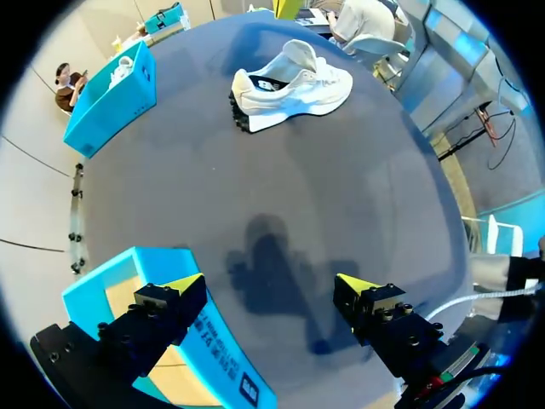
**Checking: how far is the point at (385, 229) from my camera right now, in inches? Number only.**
11.5

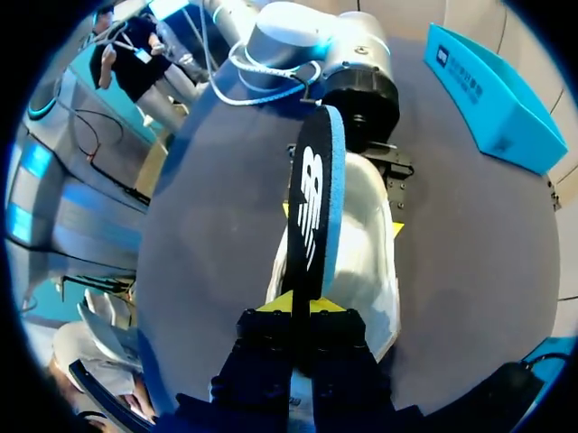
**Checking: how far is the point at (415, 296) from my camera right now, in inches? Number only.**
7.2

